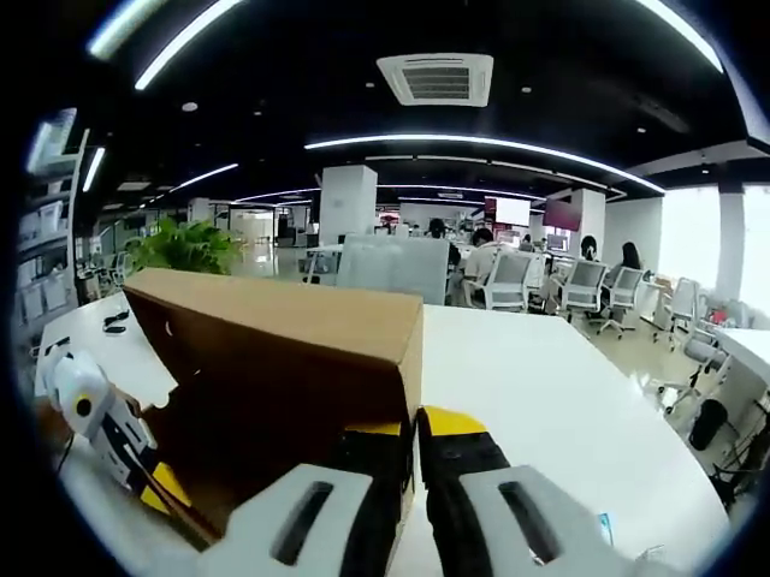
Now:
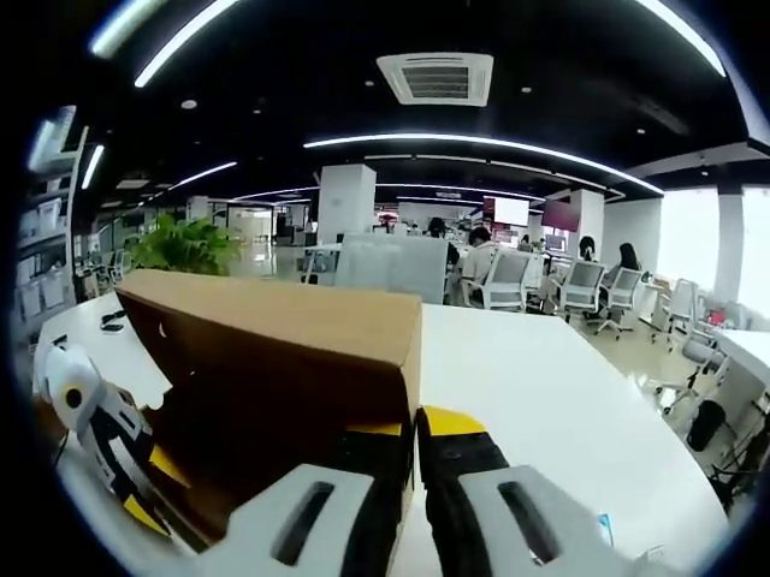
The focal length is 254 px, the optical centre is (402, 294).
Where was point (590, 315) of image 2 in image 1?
[592, 315]
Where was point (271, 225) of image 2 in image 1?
[272, 226]
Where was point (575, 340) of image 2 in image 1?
[577, 340]
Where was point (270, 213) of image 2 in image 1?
[271, 214]
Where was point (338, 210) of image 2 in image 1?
[340, 212]
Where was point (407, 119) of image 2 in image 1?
[408, 120]
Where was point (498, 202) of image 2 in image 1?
[500, 202]
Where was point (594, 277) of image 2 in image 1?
[596, 276]
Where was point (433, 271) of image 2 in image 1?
[434, 271]
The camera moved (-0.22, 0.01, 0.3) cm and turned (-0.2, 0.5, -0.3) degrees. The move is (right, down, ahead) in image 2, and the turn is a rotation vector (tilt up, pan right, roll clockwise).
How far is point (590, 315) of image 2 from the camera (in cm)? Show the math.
Match in image 1: (592, 315)
Lens distortion: too large to triangulate
Depth by eye ≈ 310.3 cm
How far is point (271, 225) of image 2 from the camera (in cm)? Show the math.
Match in image 1: (272, 226)
Lens distortion: too large to triangulate
Depth by eye ≈ 484.0 cm
